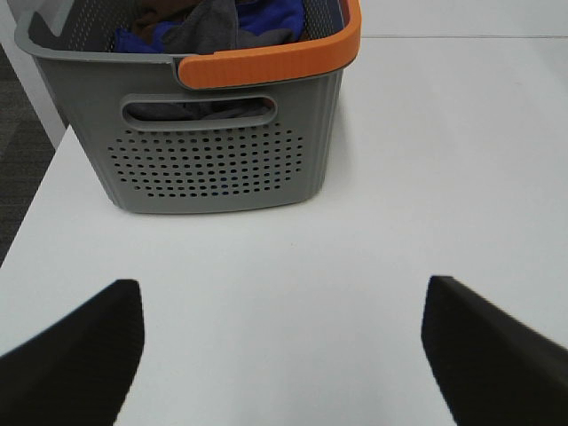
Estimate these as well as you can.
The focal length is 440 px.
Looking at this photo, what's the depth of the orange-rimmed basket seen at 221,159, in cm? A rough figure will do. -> 39cm.
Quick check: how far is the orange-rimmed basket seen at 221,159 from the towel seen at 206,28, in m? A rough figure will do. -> 0.15m.
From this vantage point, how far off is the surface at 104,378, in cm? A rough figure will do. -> 10cm.
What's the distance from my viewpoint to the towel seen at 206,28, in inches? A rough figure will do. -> 18in.
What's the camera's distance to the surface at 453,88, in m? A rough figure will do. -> 0.61m.
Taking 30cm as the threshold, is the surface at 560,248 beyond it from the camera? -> Yes.
